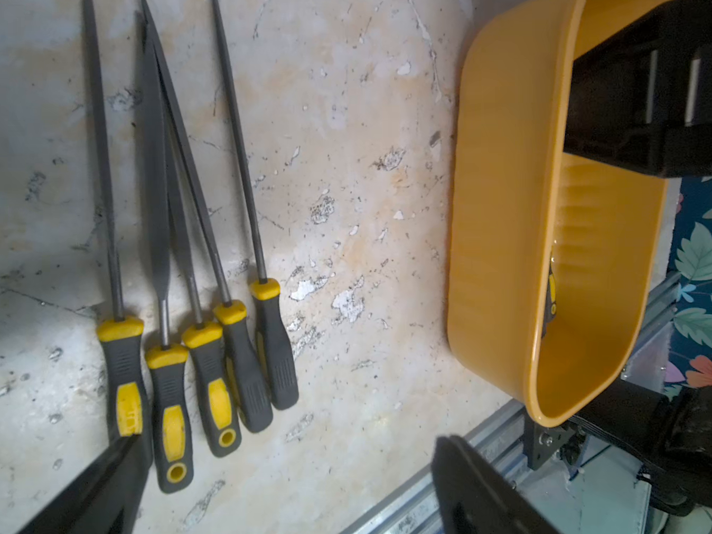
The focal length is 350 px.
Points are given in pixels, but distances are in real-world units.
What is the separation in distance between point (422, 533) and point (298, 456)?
16.0 centimetres

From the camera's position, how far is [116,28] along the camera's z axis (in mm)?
112

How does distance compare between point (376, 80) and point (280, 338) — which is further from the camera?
point (376, 80)

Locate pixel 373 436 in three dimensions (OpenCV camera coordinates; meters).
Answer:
(0.009, 0.105, 0.246)

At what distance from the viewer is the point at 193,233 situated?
14.4 centimetres

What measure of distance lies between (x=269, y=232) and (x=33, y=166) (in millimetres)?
94

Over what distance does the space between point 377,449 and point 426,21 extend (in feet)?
0.829

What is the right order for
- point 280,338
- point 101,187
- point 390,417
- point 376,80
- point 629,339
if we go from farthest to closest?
point 629,339
point 390,417
point 376,80
point 280,338
point 101,187

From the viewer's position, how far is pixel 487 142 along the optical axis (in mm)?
218

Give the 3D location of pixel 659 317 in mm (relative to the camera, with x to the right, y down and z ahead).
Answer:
(430, 66, 597)

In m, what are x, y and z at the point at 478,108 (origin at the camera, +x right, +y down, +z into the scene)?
(0.070, -0.088, 0.220)

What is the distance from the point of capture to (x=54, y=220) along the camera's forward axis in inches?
4.37

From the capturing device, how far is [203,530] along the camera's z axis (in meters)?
0.174

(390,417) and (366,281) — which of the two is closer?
(366,281)

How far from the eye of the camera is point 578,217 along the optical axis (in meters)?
0.325

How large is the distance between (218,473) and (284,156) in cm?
15.3

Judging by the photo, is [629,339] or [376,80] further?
[629,339]

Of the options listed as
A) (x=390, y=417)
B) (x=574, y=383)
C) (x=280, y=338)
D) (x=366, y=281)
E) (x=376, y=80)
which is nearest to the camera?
(x=280, y=338)

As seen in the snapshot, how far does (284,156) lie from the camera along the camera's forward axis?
16.5cm

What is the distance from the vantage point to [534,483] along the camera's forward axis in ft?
1.321

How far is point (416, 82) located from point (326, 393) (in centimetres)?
17.8

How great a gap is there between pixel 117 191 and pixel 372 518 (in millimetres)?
259

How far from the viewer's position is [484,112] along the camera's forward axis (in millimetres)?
217
